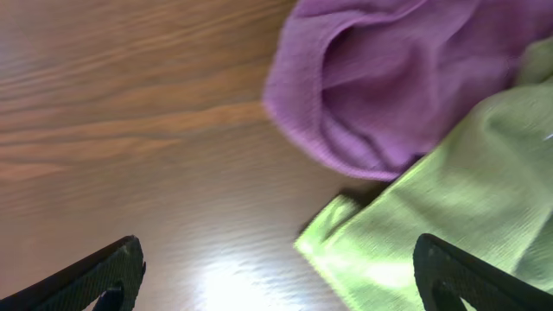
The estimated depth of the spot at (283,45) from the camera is 7 in.
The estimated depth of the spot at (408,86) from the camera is 6 in.
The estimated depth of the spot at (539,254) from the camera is 7 in.
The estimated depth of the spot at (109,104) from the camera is 9 in.
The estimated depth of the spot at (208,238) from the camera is 9 in.
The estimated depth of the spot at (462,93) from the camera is 6 in.
